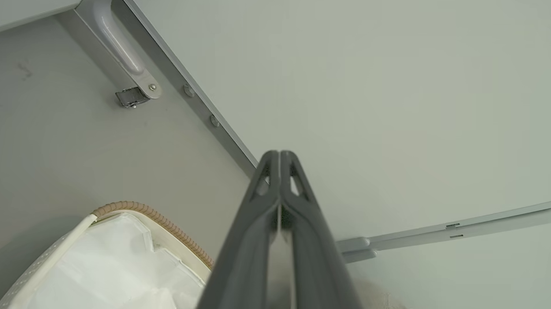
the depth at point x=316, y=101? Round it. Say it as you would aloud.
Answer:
sixty-five centimetres
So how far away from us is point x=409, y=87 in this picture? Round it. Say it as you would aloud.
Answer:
fifty-nine centimetres
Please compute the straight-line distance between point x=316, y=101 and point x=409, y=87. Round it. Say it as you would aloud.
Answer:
twenty centimetres
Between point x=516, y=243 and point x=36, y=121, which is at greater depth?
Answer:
point x=516, y=243
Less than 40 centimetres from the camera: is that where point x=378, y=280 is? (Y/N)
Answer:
N
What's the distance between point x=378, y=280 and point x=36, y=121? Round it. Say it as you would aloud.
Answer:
one hundred twelve centimetres
